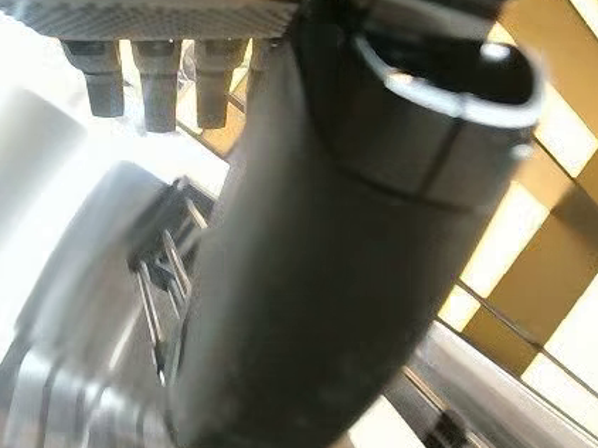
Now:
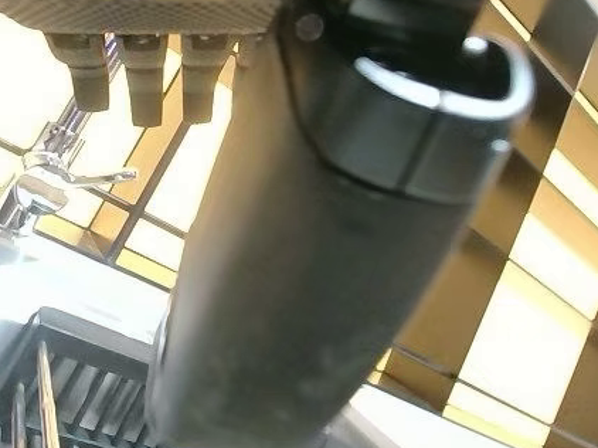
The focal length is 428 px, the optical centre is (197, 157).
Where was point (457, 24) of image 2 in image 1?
on the gripper
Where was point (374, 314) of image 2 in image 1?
on the gripper
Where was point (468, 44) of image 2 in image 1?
on the gripper
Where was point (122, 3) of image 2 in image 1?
on the gripper
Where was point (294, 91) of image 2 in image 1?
on the gripper
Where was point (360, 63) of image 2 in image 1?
moved
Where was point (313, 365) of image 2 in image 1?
on the gripper
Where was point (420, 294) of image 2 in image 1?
on the gripper
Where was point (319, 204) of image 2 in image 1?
on the gripper
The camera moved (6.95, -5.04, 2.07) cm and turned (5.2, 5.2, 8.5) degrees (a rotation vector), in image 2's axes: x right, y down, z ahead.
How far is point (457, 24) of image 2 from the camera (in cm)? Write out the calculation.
Match in image 1: it moves with the camera, so can't triangulate
Estimated depth ≈ 5.8 cm
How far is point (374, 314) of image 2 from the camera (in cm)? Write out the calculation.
Match in image 1: it moves with the camera, so can't triangulate
Estimated depth ≈ 7.1 cm
